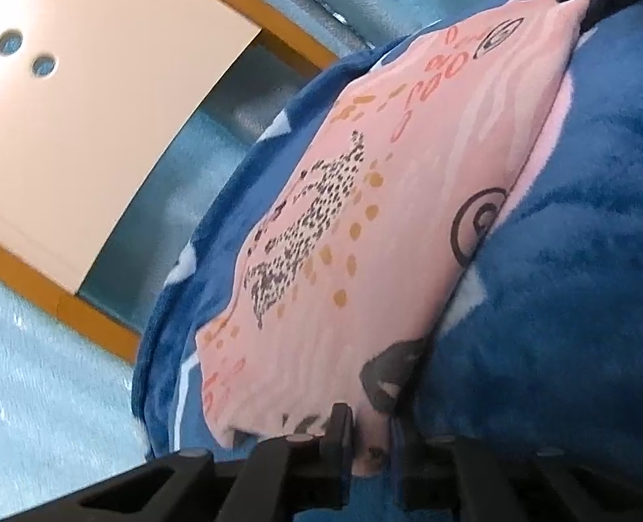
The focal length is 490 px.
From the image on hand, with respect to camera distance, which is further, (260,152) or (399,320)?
(260,152)

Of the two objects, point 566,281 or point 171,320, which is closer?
point 566,281

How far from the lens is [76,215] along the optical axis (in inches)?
18.38

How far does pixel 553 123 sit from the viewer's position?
0.613 ft

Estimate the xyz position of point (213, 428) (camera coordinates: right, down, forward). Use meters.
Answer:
(-0.065, 0.097, 0.270)

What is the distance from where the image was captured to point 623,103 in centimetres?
16.1

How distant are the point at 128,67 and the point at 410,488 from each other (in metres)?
0.522

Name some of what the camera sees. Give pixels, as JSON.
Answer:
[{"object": "pink cloth", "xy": [383, 250]}]

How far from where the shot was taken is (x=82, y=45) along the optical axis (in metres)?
0.462

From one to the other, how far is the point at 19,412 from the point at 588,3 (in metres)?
0.550

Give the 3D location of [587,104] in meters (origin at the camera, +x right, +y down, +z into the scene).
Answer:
(0.109, -0.069, 0.177)

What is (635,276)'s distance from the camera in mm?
128

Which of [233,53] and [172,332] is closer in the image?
[172,332]

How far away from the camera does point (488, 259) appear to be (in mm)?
174

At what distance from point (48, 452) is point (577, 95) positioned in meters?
0.500

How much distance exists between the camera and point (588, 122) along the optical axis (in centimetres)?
17.1

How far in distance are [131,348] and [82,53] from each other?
1.070 ft

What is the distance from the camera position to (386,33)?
58.8 centimetres
